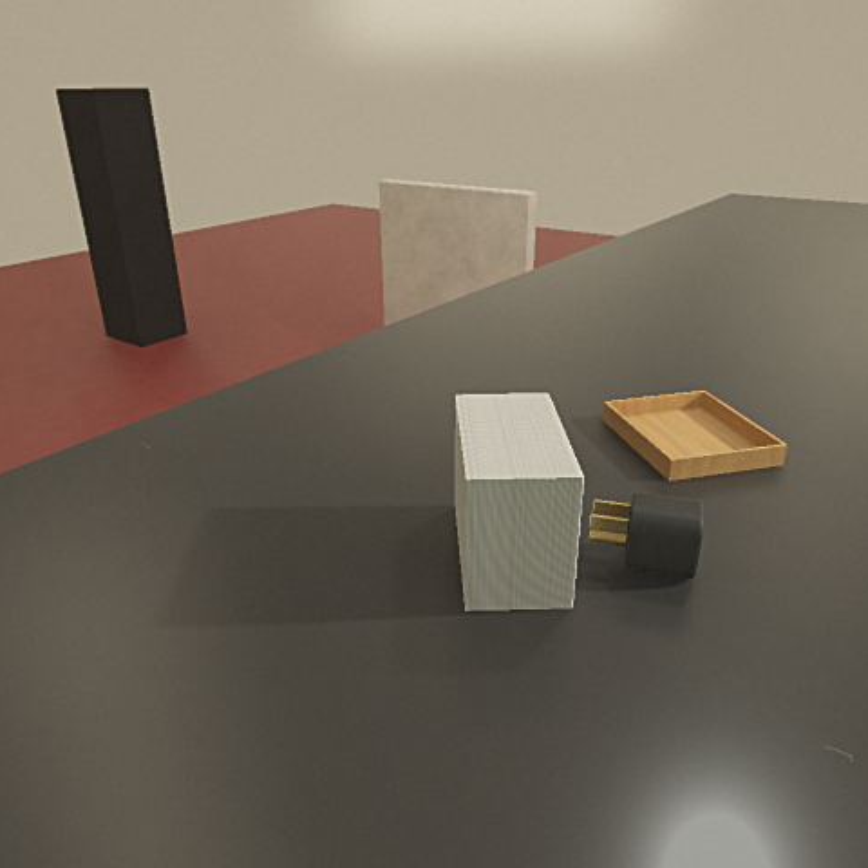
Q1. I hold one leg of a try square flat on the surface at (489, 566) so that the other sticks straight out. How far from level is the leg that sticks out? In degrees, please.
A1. 0

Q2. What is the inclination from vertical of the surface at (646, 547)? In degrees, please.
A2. 0

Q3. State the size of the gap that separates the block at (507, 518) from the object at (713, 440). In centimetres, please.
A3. 7.2

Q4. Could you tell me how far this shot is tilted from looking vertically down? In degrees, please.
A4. 64

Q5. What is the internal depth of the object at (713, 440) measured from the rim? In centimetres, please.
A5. 1.0

